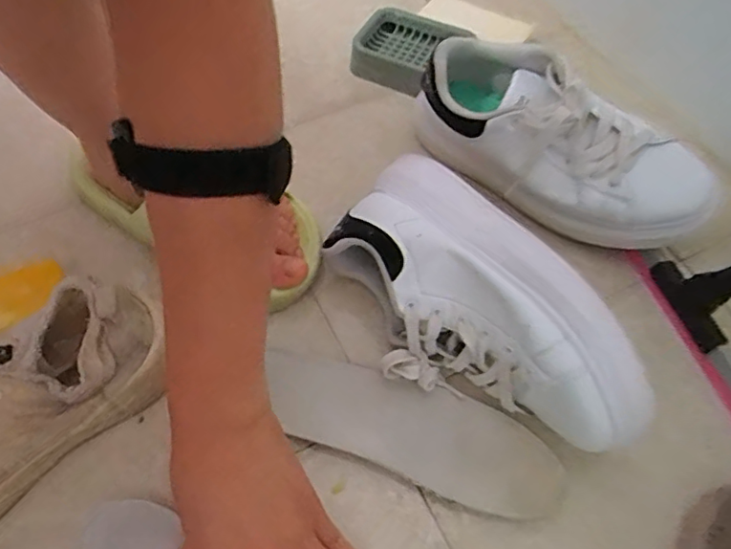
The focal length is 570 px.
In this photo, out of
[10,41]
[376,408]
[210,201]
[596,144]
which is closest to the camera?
[210,201]

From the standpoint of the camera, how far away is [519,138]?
18.64 inches

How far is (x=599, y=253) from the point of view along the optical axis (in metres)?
0.508

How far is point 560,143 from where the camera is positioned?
47.8 cm

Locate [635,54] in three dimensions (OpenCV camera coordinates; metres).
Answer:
(0.259, -0.212, 0.569)

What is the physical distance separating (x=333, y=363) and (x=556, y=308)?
0.169 meters

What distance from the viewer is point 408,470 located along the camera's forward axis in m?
0.404

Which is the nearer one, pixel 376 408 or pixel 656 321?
pixel 376 408

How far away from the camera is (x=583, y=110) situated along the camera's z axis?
1.516ft

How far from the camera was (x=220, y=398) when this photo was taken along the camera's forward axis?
0.292 m

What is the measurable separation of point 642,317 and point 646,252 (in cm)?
5.4

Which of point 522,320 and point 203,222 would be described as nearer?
point 203,222

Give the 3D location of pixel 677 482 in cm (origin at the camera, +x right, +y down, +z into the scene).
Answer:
(21.8, 14.6, 41.6)

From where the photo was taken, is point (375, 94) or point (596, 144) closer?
point (596, 144)

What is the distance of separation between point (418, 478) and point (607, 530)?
0.428 ft

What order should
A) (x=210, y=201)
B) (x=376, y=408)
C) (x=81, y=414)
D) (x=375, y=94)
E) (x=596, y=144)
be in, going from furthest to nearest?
(x=375, y=94), (x=596, y=144), (x=376, y=408), (x=81, y=414), (x=210, y=201)

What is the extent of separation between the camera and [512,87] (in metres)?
0.505

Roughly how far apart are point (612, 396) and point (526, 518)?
0.109 m

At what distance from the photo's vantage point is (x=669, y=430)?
1.442 ft

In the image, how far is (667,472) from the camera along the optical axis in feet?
1.384

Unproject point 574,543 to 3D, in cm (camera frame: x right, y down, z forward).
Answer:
(14.0, 18.0, 39.3)

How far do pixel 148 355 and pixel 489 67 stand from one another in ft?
1.274

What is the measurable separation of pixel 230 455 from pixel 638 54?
52.3 centimetres
